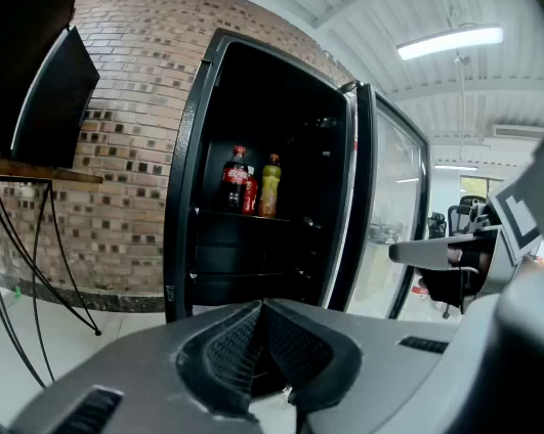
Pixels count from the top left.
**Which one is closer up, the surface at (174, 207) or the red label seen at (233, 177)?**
surface at (174, 207)

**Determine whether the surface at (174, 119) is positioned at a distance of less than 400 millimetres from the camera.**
no

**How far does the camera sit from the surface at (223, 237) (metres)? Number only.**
0.557

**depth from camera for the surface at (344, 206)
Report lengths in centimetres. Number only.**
36.1

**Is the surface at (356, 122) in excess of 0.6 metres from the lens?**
no

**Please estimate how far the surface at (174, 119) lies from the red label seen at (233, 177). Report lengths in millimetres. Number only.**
675

